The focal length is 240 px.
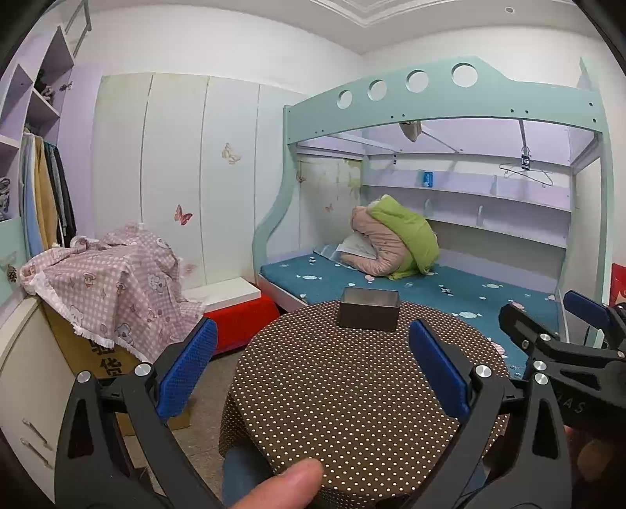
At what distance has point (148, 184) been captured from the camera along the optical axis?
46.02 inches

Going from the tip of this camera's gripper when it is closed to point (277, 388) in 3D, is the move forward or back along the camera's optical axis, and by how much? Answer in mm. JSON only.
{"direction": "forward", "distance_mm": 238}

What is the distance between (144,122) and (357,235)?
1.70 m

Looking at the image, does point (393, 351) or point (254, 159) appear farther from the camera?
point (254, 159)

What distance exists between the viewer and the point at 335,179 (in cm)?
209.0

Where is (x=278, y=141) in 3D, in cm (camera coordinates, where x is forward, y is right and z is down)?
(166.4, -26.4, -83.5)

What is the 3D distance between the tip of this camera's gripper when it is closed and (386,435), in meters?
0.29

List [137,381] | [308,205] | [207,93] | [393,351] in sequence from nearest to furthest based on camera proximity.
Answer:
[137,381]
[393,351]
[207,93]
[308,205]

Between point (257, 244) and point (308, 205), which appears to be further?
point (308, 205)

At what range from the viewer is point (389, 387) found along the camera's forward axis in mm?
363

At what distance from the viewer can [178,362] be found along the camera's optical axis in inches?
2.92

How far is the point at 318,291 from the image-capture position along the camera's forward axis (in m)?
1.42

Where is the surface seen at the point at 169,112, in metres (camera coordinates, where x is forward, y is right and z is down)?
(1.125, -0.905, -0.879)

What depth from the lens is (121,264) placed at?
0.59 m

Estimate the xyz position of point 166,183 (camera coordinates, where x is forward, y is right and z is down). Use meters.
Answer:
(1.245, -0.915, -0.428)

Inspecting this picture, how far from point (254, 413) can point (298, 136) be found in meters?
1.64

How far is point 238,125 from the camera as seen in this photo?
1445 millimetres

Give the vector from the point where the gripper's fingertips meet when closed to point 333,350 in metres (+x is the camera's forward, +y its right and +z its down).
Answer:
(0.349, 0.043, 0.173)

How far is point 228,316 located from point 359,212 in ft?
3.82

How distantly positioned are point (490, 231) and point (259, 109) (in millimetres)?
1936

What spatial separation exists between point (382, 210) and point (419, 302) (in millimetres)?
724

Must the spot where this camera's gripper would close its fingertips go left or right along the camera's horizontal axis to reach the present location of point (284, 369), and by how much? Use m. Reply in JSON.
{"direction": "left", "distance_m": 0.055}

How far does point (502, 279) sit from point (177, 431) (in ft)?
7.45

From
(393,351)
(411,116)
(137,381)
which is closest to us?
(137,381)

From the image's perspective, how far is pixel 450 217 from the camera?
5.456 ft

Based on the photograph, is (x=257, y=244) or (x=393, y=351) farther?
(x=257, y=244)

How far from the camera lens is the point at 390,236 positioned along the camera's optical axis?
156.6 cm
